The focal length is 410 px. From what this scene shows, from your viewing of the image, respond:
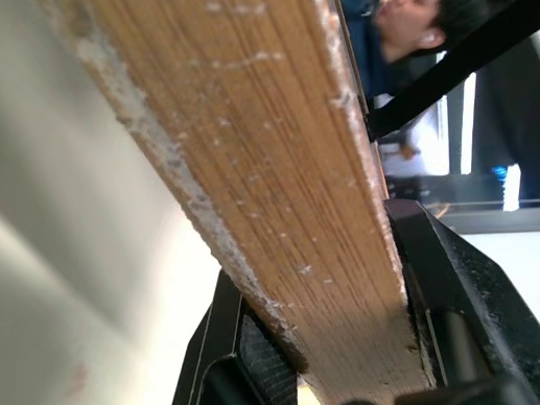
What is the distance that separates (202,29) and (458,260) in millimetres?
51

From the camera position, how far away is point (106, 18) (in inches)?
1.96

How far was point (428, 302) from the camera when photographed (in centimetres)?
5.9

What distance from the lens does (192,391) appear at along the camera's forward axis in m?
0.06

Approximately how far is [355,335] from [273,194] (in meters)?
0.03

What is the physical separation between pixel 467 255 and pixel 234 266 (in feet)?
0.12

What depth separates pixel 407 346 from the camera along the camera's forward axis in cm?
7.1

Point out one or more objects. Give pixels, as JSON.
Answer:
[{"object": "person", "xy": [415, 19]}]

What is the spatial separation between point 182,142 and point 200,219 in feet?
0.04

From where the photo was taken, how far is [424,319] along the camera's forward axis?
59 mm

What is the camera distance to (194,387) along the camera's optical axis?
2.47 inches

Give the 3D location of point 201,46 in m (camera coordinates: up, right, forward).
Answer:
(0.019, -0.009, 0.051)

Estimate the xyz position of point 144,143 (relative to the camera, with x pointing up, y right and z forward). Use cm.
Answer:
(0.9, -1.9, 6.1)

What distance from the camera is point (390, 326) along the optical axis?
0.220ft

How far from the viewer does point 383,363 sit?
7.5cm
